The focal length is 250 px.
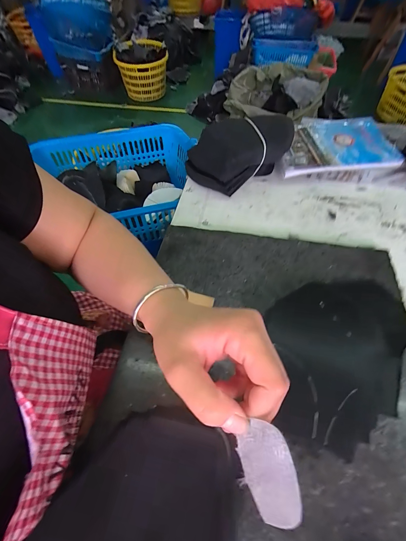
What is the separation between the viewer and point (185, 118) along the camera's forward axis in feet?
7.287

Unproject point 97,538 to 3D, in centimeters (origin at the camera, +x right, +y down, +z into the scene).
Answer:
(-8.5, 21.6, 20.0)

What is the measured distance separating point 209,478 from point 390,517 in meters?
0.188

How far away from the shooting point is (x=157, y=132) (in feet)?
2.850

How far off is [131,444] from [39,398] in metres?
0.098

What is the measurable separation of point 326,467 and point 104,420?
0.247 metres

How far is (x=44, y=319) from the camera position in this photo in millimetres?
217

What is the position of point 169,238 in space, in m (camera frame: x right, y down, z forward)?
(-0.057, -0.055, 0.430)

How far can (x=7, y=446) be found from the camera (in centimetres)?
17.8

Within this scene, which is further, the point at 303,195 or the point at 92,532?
the point at 303,195

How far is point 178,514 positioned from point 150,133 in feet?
3.099

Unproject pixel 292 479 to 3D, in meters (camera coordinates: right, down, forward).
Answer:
(0.053, 0.123, 0.146)

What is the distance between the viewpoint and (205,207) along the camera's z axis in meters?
0.500

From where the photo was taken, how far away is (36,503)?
170mm

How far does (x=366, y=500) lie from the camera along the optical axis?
24.8cm

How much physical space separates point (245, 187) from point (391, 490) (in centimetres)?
49.8

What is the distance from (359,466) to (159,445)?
211mm

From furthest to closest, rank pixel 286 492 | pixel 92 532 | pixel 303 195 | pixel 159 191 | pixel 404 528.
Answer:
1. pixel 159 191
2. pixel 303 195
3. pixel 404 528
4. pixel 92 532
5. pixel 286 492

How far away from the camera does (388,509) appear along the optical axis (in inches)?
9.62

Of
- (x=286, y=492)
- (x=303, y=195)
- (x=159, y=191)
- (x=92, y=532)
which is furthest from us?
(x=159, y=191)

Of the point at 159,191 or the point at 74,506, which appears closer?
the point at 74,506

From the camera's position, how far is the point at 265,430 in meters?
0.155

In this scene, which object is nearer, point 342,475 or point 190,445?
point 190,445
